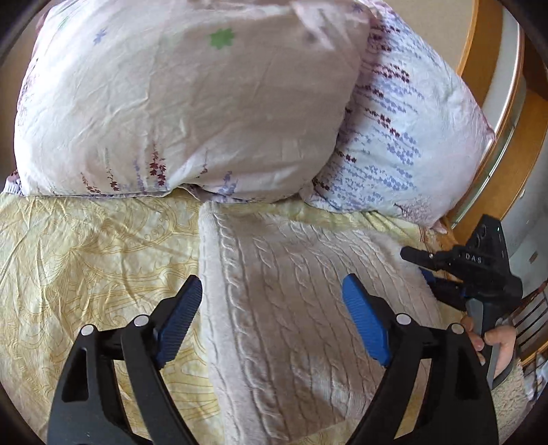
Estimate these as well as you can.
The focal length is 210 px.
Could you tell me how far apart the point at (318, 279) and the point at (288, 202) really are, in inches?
approximately 7.1 in
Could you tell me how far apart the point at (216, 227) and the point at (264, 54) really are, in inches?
approximately 7.1 in
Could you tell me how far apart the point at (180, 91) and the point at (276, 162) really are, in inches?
approximately 5.6 in
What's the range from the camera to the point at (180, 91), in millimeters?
approximately 152 mm
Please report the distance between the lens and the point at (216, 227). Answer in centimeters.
approximately 19.9 cm
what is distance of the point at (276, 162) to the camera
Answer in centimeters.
approximately 25.1 cm
